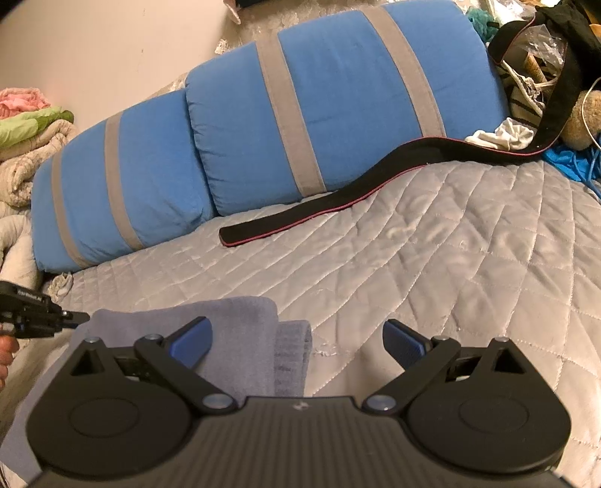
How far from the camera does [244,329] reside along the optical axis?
14.8cm

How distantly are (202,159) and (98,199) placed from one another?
28.2 cm

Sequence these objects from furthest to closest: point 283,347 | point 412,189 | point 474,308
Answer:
point 412,189, point 474,308, point 283,347

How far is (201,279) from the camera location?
0.365 m

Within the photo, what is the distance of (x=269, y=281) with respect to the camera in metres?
0.311

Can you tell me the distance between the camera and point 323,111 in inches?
16.30

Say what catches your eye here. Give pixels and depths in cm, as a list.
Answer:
- quilted bed (431,244): 25.4 cm
- grey garment (225,338): 14.4 cm

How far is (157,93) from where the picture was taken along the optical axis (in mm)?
591

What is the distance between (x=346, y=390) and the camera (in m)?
0.160

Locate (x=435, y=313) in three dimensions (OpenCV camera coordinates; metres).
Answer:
(0.099, 0.042, 0.183)

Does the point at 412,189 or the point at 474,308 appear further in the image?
the point at 412,189

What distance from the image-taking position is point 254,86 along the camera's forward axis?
1.399 ft

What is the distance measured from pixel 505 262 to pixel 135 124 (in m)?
0.681

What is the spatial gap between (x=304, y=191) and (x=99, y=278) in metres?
0.501

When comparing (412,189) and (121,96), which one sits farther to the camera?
(121,96)

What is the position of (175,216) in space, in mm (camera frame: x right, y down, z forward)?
(-246, -77, 512)

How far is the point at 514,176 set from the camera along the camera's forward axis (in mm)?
292

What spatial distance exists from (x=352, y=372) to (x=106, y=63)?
1240 mm
